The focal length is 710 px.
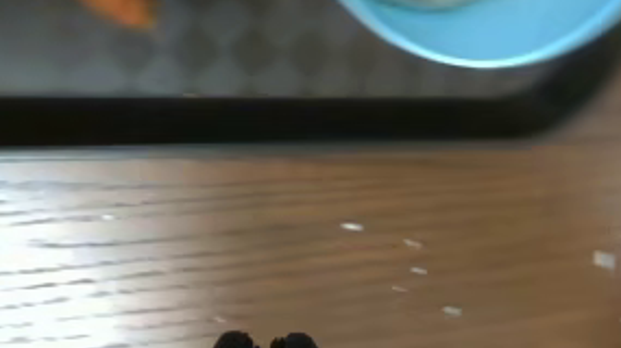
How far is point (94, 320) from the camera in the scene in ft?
0.705

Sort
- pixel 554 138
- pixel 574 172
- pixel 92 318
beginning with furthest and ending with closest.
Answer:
pixel 574 172
pixel 554 138
pixel 92 318

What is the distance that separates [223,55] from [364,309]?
10.6cm

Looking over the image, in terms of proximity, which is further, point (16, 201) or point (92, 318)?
point (92, 318)

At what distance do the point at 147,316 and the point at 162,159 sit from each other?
5.2 centimetres

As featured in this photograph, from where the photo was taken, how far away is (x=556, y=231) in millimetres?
273

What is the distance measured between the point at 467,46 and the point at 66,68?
10.6cm

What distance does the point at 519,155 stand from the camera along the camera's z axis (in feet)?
0.837

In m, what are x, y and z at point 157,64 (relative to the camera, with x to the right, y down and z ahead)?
(-0.043, -0.031, 0.193)

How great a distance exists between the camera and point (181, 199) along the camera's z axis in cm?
21.2

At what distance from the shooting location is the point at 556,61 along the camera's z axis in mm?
243

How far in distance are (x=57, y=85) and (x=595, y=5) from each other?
14.4cm

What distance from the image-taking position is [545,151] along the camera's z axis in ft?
0.849

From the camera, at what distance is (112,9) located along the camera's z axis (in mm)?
171

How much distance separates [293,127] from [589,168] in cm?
12.3

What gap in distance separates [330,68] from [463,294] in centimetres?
10.5

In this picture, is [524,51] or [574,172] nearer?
[524,51]

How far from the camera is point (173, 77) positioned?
0.196 meters

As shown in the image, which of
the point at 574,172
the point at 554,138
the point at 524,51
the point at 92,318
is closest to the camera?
the point at 524,51

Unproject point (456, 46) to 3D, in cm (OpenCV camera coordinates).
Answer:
(3.7, -3.3, 18.3)

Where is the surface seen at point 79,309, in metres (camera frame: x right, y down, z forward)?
(-0.070, 0.041, 0.212)

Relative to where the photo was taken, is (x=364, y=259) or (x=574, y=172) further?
(x=574, y=172)

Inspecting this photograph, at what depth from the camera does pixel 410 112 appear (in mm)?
227
